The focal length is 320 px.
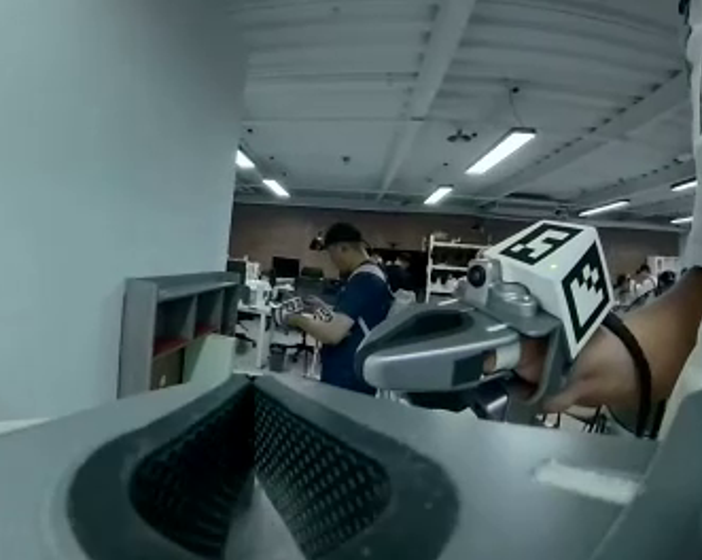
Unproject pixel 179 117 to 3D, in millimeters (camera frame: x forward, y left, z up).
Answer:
(1167, 738, 730)

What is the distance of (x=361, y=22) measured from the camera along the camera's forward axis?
1.732 metres

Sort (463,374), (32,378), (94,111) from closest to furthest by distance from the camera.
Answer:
1. (463,374)
2. (32,378)
3. (94,111)

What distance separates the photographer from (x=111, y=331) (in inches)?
36.79

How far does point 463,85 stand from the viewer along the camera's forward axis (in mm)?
2550

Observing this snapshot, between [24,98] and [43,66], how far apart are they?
0.115 metres

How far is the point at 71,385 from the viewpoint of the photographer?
29.63 inches

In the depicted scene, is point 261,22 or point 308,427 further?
point 261,22

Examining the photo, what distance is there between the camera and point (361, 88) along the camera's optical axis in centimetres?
259.0

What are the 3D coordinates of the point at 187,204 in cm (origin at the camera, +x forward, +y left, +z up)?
(138.0, 77.9, 35.9)

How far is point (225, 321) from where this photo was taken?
176.8cm

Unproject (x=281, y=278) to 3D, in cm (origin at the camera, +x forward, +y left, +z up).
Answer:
(513.1, 110.7, 0.3)

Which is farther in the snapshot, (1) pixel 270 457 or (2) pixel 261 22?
(2) pixel 261 22

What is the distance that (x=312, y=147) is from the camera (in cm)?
406.4

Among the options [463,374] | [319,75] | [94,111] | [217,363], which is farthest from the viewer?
[319,75]

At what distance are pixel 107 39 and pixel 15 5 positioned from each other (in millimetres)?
363

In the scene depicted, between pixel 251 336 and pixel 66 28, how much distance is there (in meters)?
4.341

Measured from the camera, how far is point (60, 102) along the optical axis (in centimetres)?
53.8

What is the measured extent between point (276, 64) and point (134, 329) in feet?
7.580

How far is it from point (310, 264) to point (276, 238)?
69.7 cm

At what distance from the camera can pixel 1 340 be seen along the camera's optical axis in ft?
1.593

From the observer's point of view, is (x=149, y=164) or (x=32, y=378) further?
(x=149, y=164)

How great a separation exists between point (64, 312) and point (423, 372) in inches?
39.16
